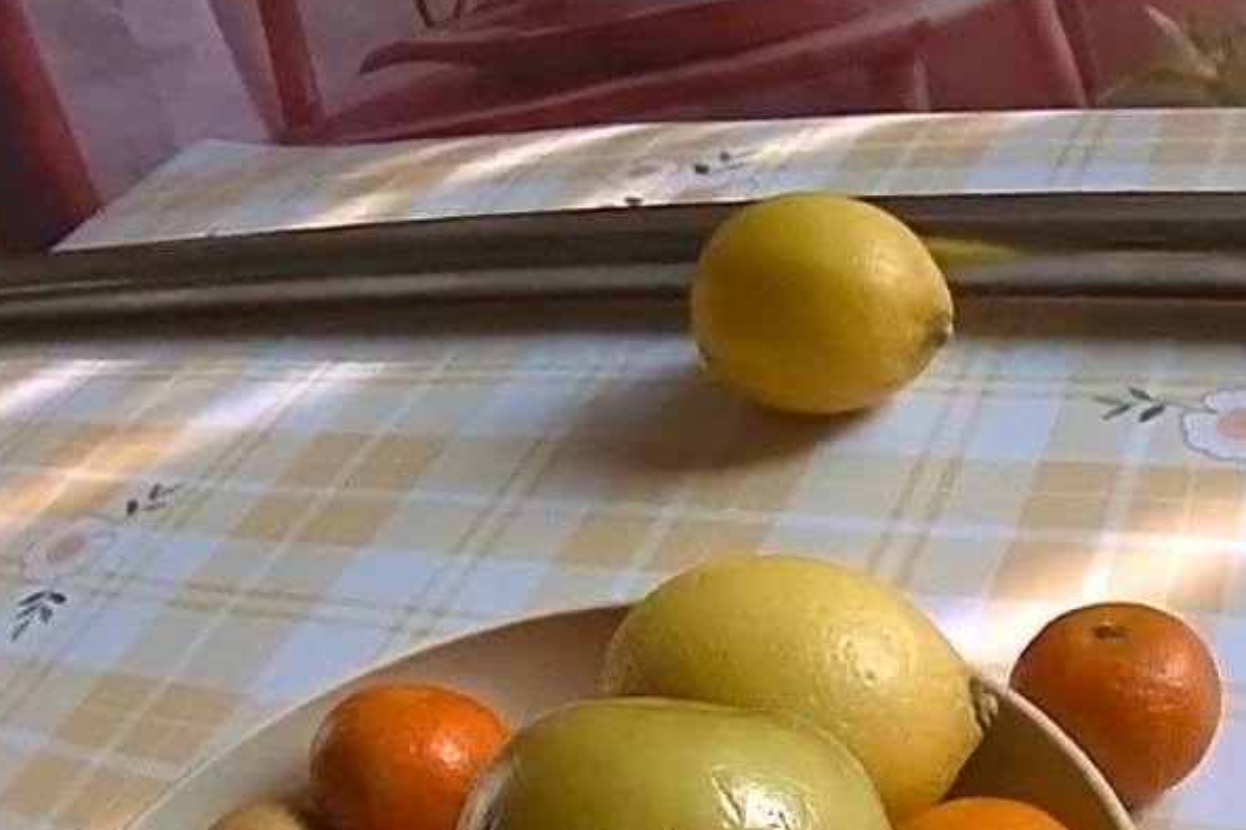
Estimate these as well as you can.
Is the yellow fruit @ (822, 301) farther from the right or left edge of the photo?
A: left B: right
A
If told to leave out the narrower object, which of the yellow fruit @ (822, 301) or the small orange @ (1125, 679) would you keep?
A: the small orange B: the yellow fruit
B
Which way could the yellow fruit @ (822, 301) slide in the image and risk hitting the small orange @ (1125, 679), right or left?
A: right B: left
A
